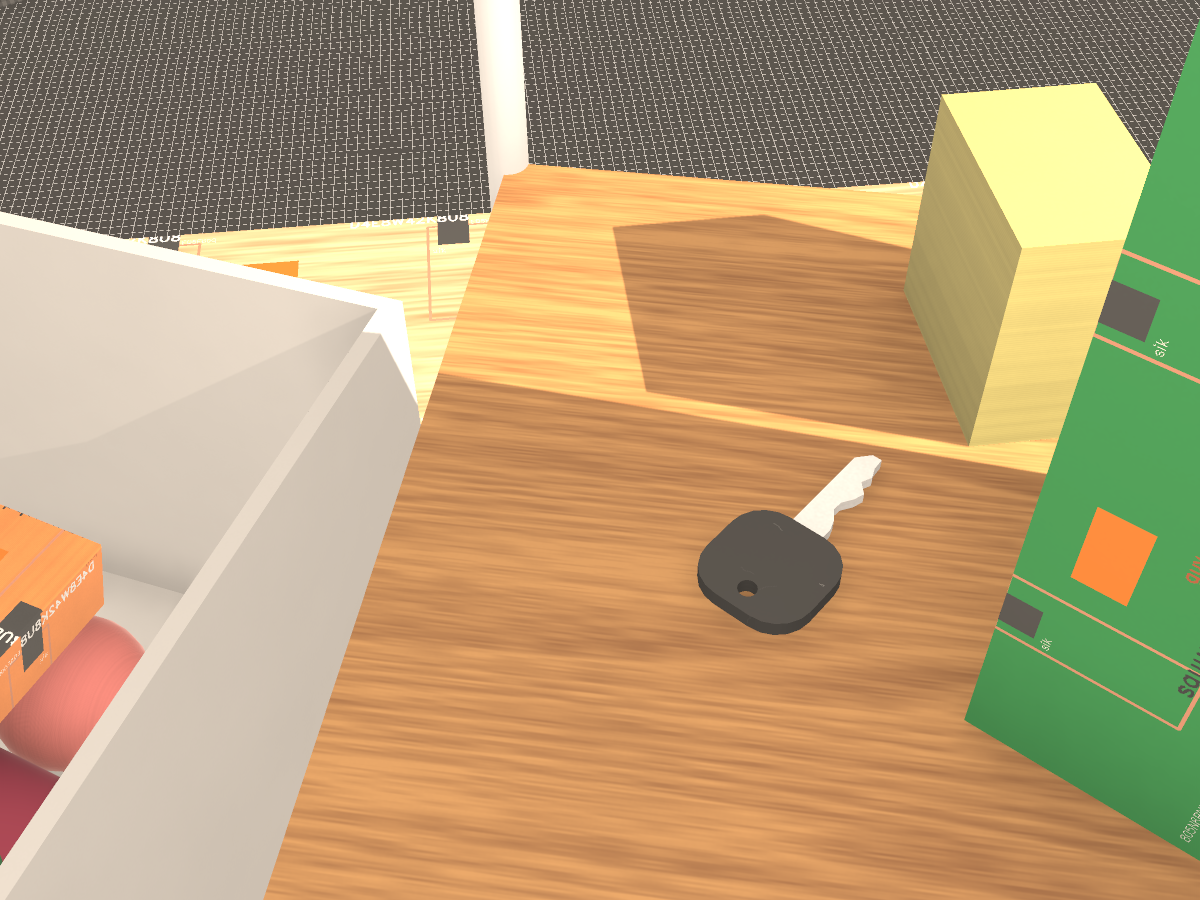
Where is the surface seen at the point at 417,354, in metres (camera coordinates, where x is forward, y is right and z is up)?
(0.784, -0.104, 0.054)

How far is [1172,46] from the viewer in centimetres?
238.1

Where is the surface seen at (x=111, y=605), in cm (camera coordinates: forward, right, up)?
(66.2, -23.4, -7.4)

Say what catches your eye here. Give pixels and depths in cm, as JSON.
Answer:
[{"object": "key", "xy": [782, 557], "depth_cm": 27.2}]

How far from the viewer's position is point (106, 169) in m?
2.17

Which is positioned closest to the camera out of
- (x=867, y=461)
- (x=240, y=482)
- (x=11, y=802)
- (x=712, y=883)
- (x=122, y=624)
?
(x=712, y=883)

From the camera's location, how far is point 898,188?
887mm

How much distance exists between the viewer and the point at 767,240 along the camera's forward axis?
0.35m

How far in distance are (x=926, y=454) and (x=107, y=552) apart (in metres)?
0.48

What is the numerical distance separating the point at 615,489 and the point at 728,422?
0.03 meters

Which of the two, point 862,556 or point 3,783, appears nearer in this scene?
point 862,556

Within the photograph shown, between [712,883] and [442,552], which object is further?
[442,552]

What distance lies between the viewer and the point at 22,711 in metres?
0.56

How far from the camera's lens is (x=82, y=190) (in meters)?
2.13

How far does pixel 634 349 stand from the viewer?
0.32 metres

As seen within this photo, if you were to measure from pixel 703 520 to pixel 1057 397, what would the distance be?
0.258ft

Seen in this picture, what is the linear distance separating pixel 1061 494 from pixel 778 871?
0.261 ft

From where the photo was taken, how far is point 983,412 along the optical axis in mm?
289
